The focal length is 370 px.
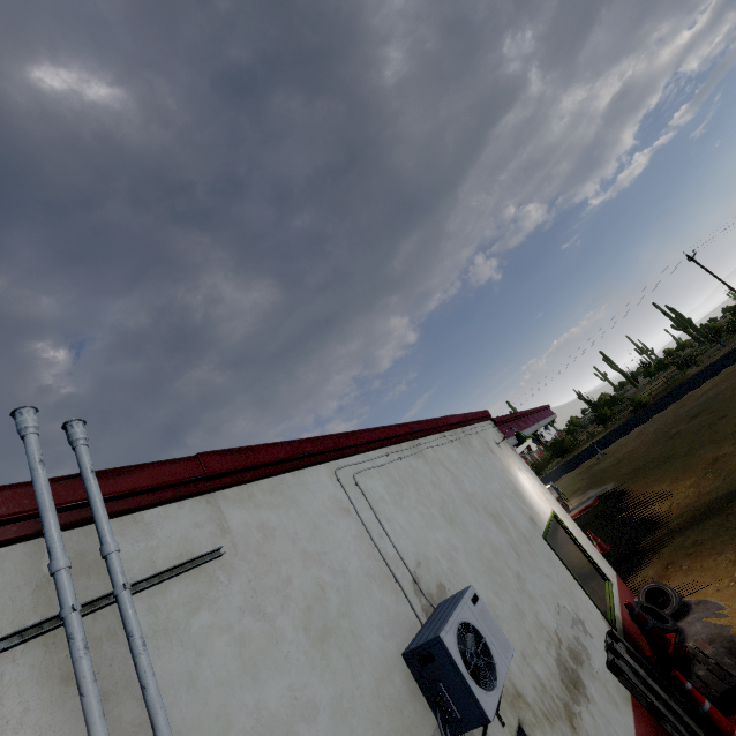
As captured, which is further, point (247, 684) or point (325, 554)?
point (325, 554)

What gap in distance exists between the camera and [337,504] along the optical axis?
130 inches

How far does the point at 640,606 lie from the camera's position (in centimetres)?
680

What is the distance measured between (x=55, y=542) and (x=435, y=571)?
10.2 feet

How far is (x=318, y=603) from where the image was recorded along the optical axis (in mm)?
2513

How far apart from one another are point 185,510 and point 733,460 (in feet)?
51.0

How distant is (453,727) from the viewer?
2413 mm

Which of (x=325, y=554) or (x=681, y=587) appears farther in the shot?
(x=681, y=587)

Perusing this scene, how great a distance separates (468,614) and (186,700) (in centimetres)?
203

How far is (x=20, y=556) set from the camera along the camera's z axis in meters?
1.65

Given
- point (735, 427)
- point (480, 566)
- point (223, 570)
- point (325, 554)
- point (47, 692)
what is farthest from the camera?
point (735, 427)

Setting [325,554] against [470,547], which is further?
[470,547]

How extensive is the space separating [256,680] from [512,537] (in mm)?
4510

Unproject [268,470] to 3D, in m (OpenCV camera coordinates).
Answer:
(-0.80, 0.83, 2.95)

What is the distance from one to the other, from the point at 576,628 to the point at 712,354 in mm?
40693

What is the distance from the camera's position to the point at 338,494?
342 centimetres

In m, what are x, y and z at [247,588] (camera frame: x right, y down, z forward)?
(-0.74, 1.36, 2.25)

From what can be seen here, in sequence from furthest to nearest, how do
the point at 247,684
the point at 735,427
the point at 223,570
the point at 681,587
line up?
the point at 735,427 → the point at 681,587 → the point at 223,570 → the point at 247,684

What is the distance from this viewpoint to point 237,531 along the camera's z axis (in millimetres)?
2463

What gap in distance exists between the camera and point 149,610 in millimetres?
1841

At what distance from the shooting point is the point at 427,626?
2.84 meters

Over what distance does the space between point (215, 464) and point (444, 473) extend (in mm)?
3589

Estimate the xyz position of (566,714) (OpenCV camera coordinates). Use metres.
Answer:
(1.91, 3.34, 3.53)
